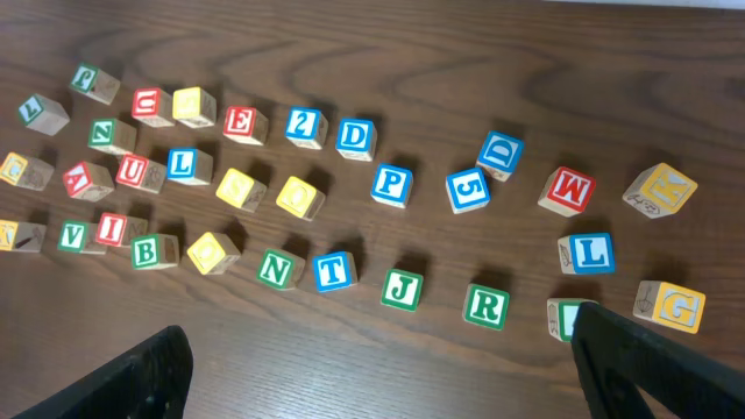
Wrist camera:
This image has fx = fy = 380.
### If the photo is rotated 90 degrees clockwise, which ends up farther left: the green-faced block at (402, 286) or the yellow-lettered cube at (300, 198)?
the green-faced block

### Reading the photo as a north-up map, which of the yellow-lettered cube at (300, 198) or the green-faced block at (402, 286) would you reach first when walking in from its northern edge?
the yellow-lettered cube

